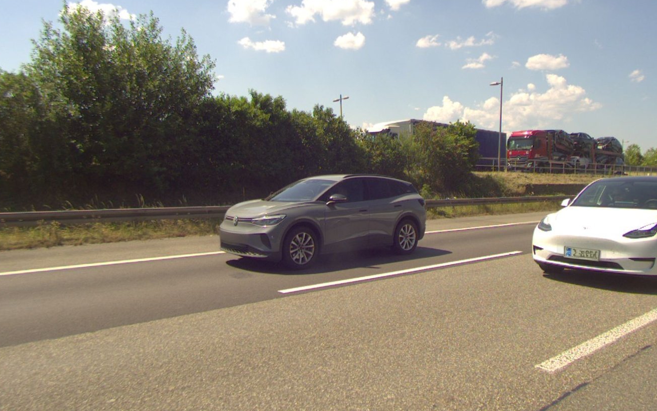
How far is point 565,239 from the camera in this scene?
7.68m

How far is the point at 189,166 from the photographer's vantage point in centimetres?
1784

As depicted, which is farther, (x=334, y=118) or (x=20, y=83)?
(x=334, y=118)

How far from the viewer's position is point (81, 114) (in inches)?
624

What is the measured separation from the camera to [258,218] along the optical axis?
8.82 metres

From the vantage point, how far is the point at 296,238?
845cm

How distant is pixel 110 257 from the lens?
9649mm

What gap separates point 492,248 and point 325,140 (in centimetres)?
1165

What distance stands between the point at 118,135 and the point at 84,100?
1.57 metres

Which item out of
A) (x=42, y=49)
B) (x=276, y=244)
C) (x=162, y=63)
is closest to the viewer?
(x=276, y=244)

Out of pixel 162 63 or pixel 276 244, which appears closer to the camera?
pixel 276 244

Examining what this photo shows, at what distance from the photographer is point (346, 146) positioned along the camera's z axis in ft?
71.6

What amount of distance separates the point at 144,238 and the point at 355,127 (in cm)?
1392

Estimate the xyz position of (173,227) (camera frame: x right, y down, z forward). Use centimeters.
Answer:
(-422, 57, 1371)

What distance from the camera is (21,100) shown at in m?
14.0

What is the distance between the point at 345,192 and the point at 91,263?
15.8ft

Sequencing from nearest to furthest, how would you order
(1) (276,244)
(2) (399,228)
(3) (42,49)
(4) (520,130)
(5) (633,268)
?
(5) (633,268), (1) (276,244), (2) (399,228), (3) (42,49), (4) (520,130)

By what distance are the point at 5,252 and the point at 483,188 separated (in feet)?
79.4

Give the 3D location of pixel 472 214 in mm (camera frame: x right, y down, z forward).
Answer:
(6203, 365, 21528)

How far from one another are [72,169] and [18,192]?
1.90 meters

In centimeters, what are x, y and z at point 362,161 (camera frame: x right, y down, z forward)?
(157, -196, 2279)

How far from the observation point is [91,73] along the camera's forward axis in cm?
1648

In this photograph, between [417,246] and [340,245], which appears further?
[417,246]
